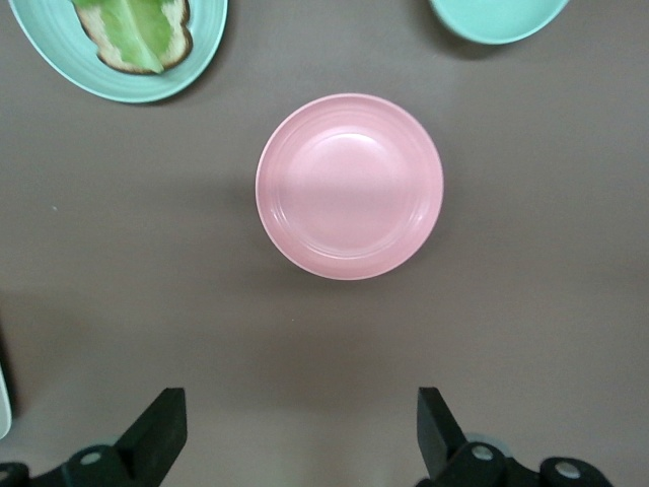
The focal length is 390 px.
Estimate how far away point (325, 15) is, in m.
0.38
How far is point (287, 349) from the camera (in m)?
0.50
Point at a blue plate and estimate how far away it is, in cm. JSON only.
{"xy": [51, 24], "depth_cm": 37.1}
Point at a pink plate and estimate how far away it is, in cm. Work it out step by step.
Position in the image: (350, 180)
Edges: (256, 187), (442, 187)
Span in the image = 442 - 256 = 186 px
True span: about 19.5 cm
Distance = focal length * true span / span in the image = 390 * 19.5 / 186 = 40.9 cm
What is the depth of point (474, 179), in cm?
43.3
